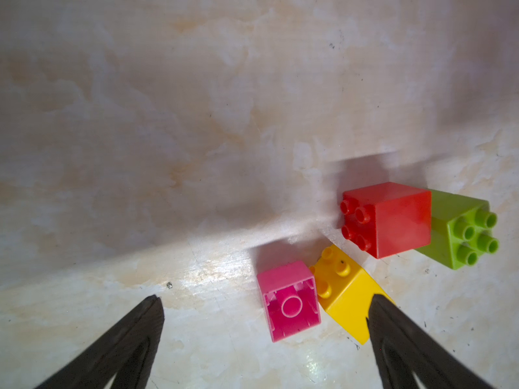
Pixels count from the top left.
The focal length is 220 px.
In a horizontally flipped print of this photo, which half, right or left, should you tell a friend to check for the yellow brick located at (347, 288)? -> left
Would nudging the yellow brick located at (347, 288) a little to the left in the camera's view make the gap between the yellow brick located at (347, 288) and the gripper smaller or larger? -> smaller
